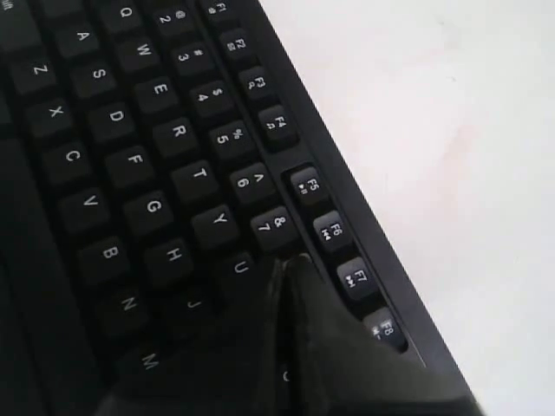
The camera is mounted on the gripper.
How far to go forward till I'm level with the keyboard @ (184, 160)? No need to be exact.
5 centimetres.
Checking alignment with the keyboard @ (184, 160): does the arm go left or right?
Left.
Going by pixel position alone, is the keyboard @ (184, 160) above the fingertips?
Yes.
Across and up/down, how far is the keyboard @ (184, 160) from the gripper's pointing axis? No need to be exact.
4 centimetres left; 3 centimetres up.
